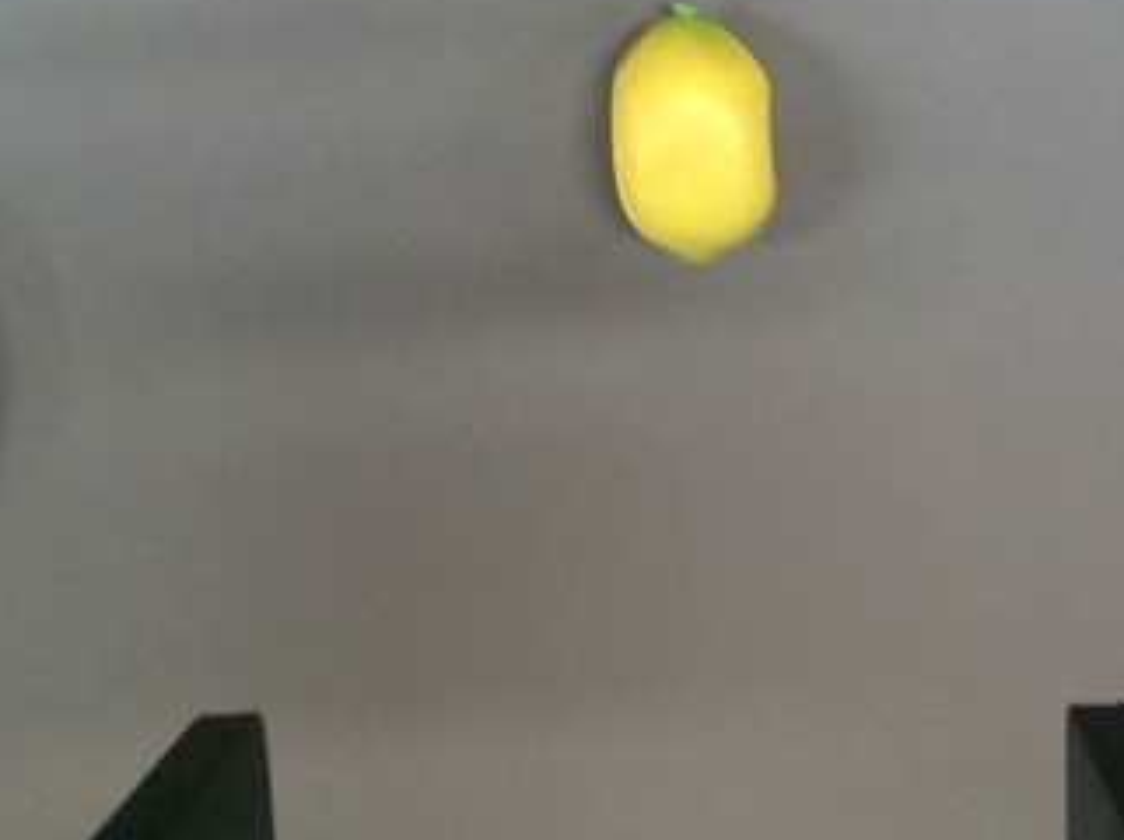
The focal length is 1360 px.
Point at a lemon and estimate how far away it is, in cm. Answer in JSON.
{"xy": [695, 155], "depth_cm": 47.2}
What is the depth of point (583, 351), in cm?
55.6
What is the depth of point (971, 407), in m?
0.556
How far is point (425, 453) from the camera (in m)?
0.572
